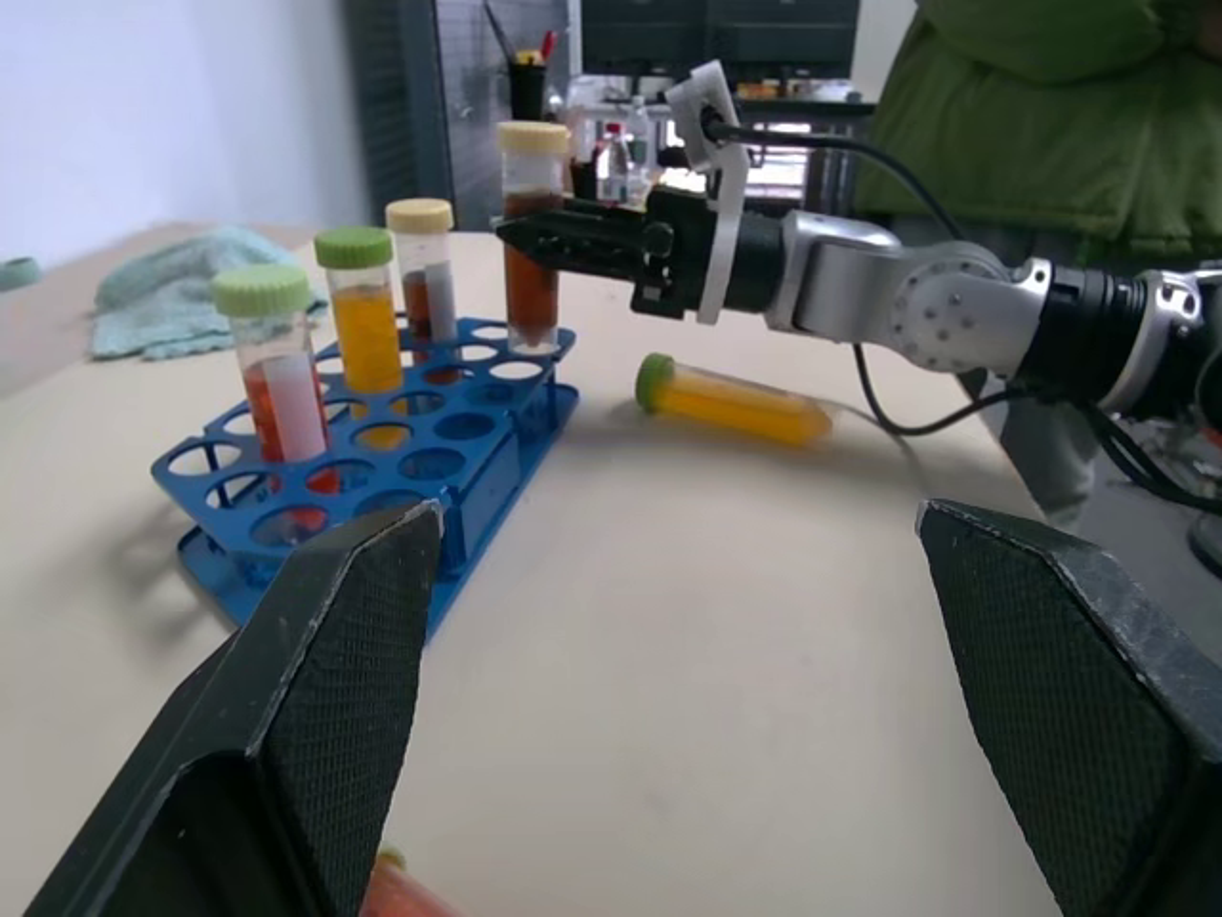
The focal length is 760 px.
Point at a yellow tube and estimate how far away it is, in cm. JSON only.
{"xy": [676, 390], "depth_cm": 43.2}
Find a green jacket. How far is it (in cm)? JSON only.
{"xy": [1041, 113], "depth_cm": 86.8}
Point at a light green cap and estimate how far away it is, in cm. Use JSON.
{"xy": [256, 291], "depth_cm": 27.0}
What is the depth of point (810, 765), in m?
0.233
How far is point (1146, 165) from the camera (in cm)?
83.9
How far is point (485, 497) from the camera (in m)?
0.325
